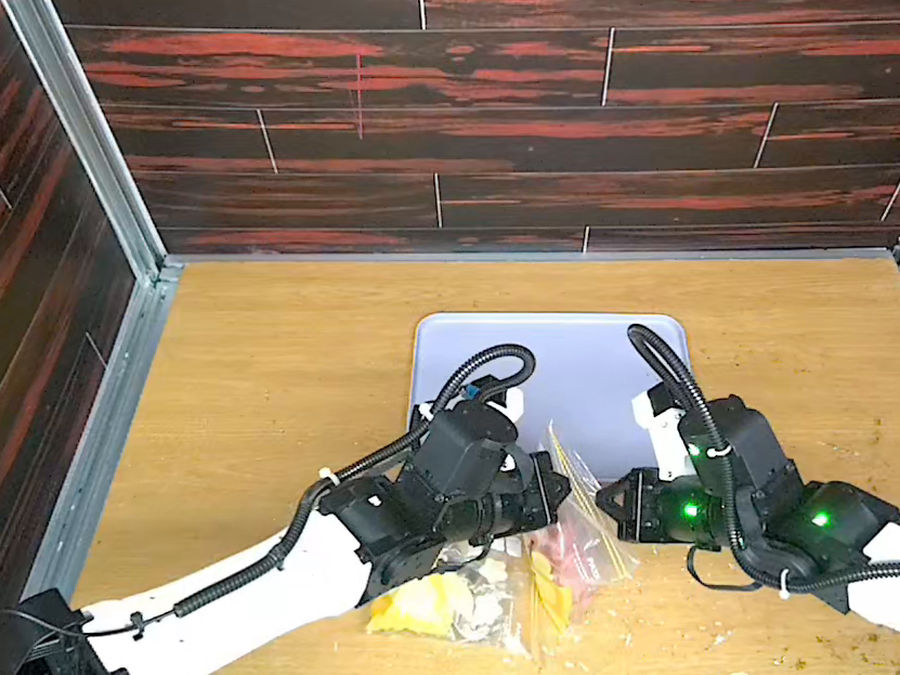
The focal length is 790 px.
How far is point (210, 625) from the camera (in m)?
0.471
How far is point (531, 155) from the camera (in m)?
1.089
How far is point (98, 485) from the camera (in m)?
1.001
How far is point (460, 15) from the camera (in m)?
0.926
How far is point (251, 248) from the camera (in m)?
1.243
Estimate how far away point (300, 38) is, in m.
0.958
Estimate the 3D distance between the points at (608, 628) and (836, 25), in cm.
75.5
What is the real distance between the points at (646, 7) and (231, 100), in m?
0.526
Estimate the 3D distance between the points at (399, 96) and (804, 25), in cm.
49.6
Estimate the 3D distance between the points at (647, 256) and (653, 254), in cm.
1.5
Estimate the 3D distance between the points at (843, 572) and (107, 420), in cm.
93.8
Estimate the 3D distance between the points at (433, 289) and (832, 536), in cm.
73.6
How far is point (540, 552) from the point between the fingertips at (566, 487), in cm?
9.0
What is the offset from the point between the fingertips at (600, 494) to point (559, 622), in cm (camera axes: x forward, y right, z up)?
5.7, -3.7, -15.0
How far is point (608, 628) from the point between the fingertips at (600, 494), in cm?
17.5
